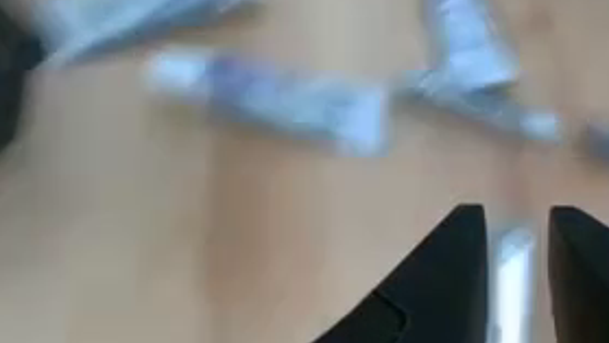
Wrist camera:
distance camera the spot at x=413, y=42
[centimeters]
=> Roughly 36.7 centimeters.
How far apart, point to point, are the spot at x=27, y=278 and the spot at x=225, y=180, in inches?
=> Around 3.0 inches.
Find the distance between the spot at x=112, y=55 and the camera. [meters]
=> Around 0.334 meters.
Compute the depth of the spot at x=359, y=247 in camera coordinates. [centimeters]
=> 28.8 centimeters or so.
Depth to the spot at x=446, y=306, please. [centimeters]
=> Looks like 7.2 centimeters.
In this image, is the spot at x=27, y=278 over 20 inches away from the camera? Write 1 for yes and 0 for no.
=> 0
